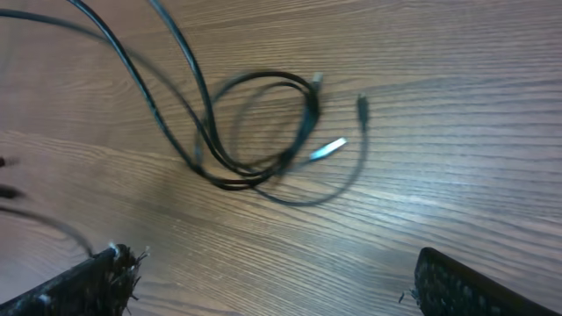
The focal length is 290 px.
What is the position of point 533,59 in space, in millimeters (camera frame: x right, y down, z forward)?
(227, -87, 251)

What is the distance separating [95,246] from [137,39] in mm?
363

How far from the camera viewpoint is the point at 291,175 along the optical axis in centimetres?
32.9

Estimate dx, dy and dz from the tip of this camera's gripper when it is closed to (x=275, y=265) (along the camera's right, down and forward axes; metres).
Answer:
(-0.003, 0.086, 0.221)

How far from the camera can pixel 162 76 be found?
1.511 feet

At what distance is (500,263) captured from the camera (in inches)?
9.15

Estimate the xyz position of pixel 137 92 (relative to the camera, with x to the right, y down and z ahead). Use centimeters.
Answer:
(-23.9, -10.9, 48.1)

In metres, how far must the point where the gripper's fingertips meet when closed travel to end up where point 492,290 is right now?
0.06

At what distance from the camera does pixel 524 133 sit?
24.3cm

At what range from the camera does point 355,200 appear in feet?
0.96

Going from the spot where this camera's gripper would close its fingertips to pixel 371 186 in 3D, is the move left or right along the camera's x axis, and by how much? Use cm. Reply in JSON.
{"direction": "right", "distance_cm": 9.5}

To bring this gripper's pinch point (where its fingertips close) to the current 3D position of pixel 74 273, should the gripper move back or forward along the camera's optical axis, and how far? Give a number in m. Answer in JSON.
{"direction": "back", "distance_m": 0.025}

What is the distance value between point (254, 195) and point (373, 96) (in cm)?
17.6

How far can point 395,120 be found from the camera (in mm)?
291

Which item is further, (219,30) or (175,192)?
(219,30)

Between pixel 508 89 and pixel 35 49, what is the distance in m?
0.93

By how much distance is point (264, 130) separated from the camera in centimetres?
35.6

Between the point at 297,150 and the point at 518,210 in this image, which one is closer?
the point at 518,210

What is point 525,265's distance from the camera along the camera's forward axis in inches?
8.89

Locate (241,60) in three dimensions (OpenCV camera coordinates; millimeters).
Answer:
(-52, -135, 396)

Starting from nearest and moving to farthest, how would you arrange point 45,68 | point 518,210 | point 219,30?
point 518,210 < point 219,30 < point 45,68

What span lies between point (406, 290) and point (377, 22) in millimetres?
281

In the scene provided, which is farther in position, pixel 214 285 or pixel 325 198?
pixel 214 285

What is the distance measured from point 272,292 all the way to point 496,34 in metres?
0.34

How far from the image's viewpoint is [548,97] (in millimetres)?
241

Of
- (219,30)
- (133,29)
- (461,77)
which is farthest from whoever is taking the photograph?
(133,29)

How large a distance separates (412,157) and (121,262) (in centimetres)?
26.4
